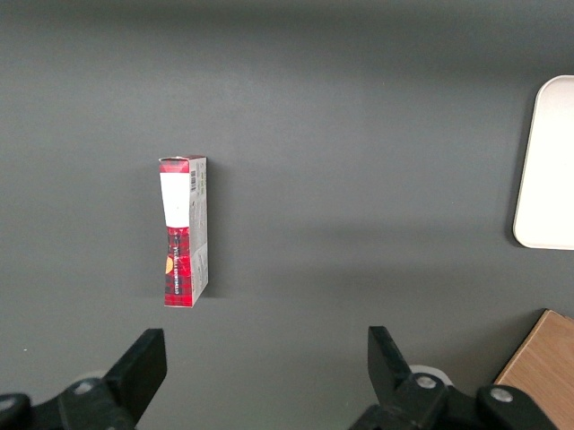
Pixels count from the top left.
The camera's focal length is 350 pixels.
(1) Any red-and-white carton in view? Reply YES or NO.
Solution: YES
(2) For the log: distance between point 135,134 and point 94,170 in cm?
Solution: 8.5
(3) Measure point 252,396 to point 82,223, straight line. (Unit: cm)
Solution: 40.1
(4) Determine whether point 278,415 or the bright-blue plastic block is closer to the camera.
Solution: Not found
